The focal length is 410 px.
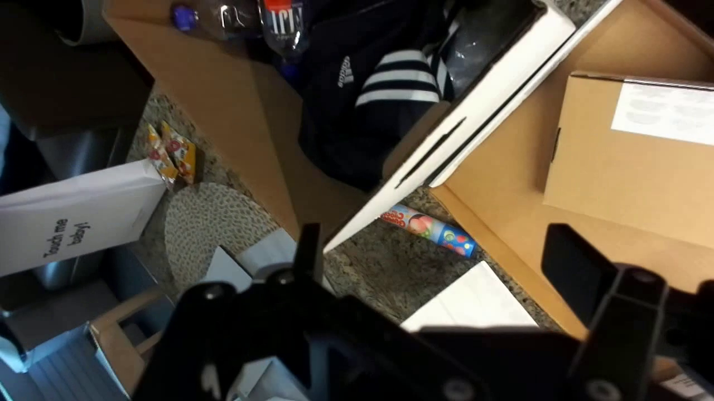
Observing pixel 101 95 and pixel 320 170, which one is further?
pixel 101 95

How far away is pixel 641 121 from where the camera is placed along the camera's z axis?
0.417 m

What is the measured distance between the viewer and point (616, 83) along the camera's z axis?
411mm

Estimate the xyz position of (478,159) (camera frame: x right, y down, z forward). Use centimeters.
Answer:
(16.7, -5.8, 57.3)

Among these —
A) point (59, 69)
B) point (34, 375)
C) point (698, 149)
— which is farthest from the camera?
point (34, 375)

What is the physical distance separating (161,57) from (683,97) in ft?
1.847

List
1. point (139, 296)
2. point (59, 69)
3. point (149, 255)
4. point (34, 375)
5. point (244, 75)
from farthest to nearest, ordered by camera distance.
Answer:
point (34, 375)
point (59, 69)
point (139, 296)
point (149, 255)
point (244, 75)

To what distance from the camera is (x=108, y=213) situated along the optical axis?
0.723 meters

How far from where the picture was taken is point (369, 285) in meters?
0.618

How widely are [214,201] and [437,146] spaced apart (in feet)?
1.521

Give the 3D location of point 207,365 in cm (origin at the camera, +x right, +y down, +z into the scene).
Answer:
(-3.1, 3.4, 8.3)

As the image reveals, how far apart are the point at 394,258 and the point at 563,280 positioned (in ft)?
1.779

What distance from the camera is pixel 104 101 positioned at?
6.014ft

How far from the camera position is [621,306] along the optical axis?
0.097 meters

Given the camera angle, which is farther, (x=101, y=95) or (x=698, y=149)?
(x=101, y=95)

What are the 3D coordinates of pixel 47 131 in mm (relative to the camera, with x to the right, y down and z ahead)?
(-1234, -278, 1620)

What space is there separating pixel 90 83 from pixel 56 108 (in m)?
0.230

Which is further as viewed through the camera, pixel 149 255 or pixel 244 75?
pixel 149 255

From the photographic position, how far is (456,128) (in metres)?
0.380

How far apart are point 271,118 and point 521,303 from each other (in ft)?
1.403

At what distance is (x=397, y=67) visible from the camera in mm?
416

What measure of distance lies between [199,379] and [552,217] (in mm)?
545

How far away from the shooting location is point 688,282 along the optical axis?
1.623 feet
